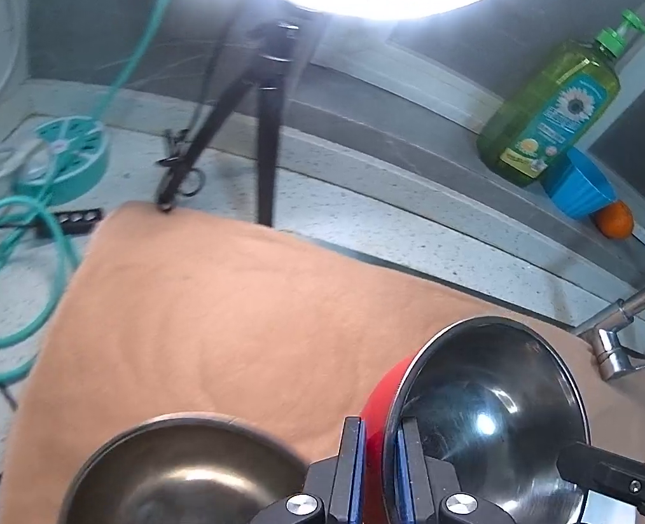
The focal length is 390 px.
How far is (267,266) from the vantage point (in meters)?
0.316

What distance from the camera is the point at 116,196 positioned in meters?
0.353

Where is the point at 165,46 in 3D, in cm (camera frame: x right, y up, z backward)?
(-17.5, 23.7, -35.2)

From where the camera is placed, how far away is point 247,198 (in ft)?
1.328

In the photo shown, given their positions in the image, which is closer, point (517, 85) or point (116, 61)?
point (116, 61)

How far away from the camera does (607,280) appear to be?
52.3 centimetres

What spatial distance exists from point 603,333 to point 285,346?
0.387 m

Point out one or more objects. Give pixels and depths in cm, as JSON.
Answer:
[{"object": "dull steel bowl", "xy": [186, 477], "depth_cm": 16.6}]

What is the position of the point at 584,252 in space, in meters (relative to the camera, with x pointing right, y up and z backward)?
(0.392, 0.028, -0.498)

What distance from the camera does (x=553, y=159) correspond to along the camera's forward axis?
16.43 inches

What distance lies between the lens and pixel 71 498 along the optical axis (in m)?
0.122

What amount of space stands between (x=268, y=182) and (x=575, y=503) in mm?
299

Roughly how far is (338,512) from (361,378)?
8.47 inches

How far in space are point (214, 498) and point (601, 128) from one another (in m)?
0.651

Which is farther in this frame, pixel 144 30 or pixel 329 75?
pixel 329 75

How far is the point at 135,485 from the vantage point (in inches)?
5.89

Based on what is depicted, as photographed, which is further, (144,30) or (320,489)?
(144,30)

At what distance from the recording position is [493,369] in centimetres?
15.6
